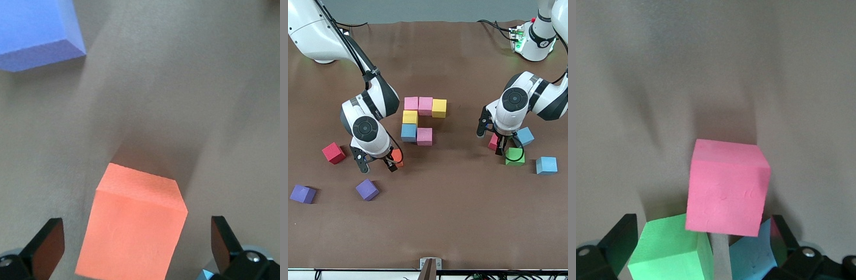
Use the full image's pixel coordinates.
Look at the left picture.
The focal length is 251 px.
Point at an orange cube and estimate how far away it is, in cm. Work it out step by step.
Location: (132, 233)
Edges: (89, 217), (177, 241)
Size in pixels = sqrt((177 - 89)**2 + (241 - 217)**2) = 91 px
Actual size ~ 6.0 cm
Distance = focal length * actual size / size in pixels = 251 * 6.0 / 91 = 16.5 cm
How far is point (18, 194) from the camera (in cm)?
21.4
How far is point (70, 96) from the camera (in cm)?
20.4
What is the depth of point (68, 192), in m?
0.216
